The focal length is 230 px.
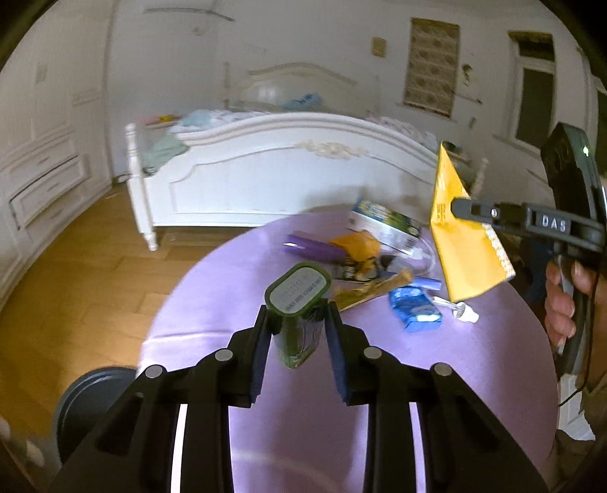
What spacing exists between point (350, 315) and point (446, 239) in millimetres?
133

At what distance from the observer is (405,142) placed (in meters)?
0.90

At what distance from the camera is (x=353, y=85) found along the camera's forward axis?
239.1cm

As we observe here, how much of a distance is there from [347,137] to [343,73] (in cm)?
227.9

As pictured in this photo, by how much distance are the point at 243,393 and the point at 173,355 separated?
15.9 centimetres

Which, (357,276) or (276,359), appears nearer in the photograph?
(276,359)

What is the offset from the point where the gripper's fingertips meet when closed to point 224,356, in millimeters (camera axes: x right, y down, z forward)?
(-26, 2, -55)

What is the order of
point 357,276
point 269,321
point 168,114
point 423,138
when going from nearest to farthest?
1. point 269,321
2. point 357,276
3. point 423,138
4. point 168,114

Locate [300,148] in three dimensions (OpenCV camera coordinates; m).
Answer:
(0.013, -0.447, 0.935)

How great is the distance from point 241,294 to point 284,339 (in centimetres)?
15.7

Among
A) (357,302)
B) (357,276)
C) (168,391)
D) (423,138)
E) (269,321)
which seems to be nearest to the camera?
(168,391)

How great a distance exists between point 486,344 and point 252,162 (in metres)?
1.01

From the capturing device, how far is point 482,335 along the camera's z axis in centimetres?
22.5

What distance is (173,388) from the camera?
0.205ft

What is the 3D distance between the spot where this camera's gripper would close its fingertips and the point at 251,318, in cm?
11.5

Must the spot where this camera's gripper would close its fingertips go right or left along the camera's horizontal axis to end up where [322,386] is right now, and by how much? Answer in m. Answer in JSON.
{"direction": "right", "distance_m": 0.022}

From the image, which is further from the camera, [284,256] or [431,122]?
[431,122]

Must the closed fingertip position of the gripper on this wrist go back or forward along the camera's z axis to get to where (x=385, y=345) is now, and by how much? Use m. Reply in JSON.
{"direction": "forward", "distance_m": 0.088}

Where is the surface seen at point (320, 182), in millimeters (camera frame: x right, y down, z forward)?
(106, -324, 1050)

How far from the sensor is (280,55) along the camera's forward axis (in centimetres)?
210.5

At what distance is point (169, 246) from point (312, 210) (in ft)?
2.68

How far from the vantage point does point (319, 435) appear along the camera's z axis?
0.14 m

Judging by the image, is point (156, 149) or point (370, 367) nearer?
point (370, 367)

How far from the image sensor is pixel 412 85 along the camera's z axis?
2.19m

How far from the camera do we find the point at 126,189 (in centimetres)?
185.5

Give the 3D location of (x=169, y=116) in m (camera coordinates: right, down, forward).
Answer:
(-1.347, -1.434, 1.887)

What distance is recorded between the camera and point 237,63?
2.11m
